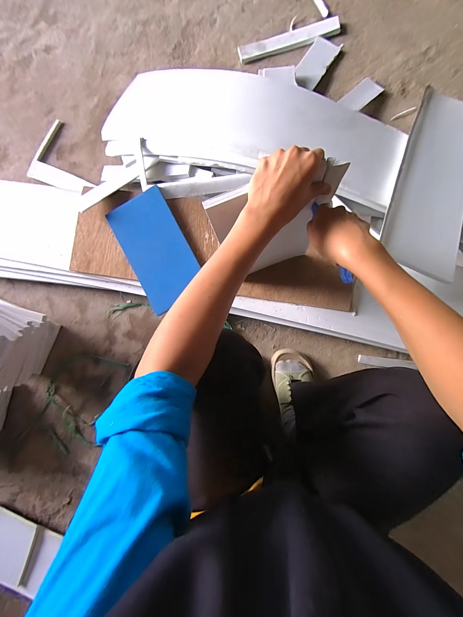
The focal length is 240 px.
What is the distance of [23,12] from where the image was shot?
2.742 feet

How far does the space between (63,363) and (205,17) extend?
1137 millimetres

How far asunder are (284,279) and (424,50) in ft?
2.470

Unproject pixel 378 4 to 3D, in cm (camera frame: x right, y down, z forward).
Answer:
(41.7, -86.3, 67.5)

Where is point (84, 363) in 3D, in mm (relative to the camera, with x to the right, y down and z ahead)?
(-421, 159, 683)

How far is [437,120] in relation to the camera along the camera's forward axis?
587 millimetres

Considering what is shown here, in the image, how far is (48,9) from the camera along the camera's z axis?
2.708ft

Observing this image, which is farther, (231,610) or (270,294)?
(270,294)

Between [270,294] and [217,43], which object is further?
[217,43]

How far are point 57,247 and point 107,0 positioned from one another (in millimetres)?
874

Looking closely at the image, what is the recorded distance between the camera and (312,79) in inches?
25.85

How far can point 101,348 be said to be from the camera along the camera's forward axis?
678 millimetres

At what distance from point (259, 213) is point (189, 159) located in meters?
0.452

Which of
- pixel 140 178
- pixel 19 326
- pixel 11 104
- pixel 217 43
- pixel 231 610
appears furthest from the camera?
pixel 11 104

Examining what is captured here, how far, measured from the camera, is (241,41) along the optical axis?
71.9cm

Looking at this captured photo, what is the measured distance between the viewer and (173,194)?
0.596 meters

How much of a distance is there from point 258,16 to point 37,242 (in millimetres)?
935

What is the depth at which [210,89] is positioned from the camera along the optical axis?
64.1 cm

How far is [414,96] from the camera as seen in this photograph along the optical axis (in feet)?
2.094

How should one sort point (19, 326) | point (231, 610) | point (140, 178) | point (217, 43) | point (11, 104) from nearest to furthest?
point (231, 610) → point (19, 326) → point (140, 178) → point (217, 43) → point (11, 104)

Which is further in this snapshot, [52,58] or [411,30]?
[52,58]

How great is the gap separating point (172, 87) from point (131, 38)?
317 mm

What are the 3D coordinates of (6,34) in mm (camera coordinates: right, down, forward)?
(-793, -965, 837)
